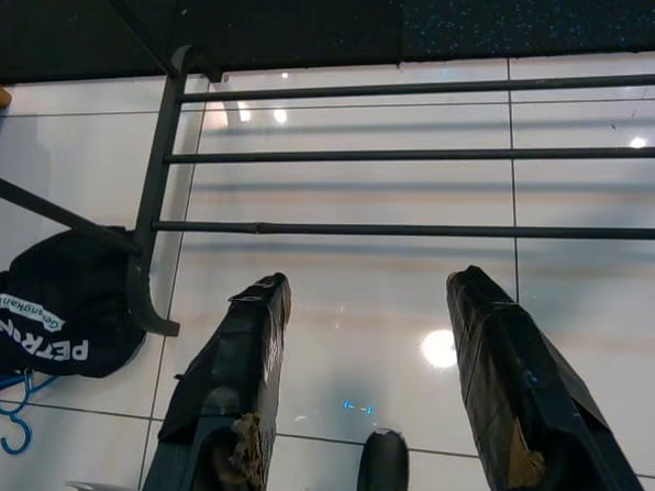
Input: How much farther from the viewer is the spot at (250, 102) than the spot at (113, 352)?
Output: about 11.1 centimetres
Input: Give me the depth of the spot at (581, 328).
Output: about 62.3 centimetres
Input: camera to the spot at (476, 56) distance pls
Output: about 74.5 centimetres
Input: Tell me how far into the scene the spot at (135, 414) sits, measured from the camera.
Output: about 71.2 centimetres
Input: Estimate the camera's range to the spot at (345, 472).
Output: about 63.8 centimetres
